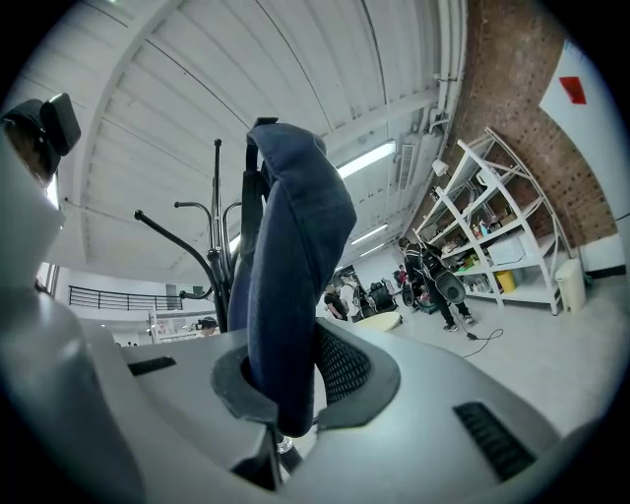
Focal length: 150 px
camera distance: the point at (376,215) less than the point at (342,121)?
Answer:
no
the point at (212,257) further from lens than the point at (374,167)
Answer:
no
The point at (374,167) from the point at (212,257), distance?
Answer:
They're about 279 centimeters apart.
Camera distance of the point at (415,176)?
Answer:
Maybe 235 centimeters.
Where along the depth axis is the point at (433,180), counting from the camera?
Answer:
It's roughly 248 centimeters from the lens.
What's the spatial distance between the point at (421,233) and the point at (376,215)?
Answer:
Close to 136 centimeters.
